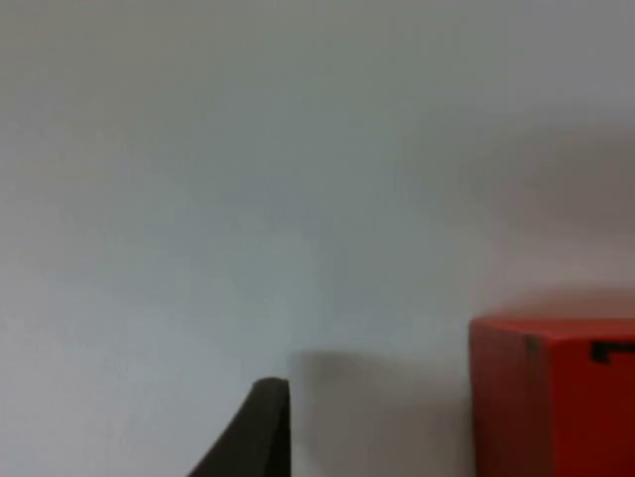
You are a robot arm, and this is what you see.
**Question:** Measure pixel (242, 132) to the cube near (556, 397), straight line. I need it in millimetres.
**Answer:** 88mm

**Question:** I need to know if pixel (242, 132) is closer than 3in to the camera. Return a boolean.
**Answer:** false

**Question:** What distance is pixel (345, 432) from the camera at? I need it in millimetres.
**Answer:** 136mm or so.

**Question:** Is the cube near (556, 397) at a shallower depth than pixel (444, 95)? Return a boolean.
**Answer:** true

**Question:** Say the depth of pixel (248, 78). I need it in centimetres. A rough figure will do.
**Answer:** About 14cm.

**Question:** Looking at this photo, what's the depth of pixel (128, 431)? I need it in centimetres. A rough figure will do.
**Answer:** About 14cm.

